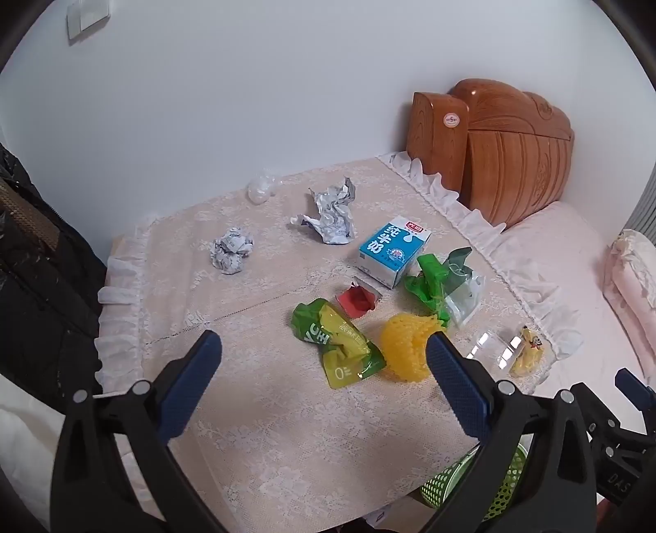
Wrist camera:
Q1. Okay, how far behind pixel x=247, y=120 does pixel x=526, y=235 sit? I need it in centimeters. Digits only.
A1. 44.3

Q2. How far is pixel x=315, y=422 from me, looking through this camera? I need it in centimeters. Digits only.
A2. 23.3

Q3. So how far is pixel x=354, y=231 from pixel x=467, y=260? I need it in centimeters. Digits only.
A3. 19.7

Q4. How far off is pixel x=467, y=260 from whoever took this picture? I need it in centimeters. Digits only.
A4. 37.0

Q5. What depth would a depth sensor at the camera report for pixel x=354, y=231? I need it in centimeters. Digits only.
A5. 40.4

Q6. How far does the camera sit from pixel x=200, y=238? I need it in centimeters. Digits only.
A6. 41.6

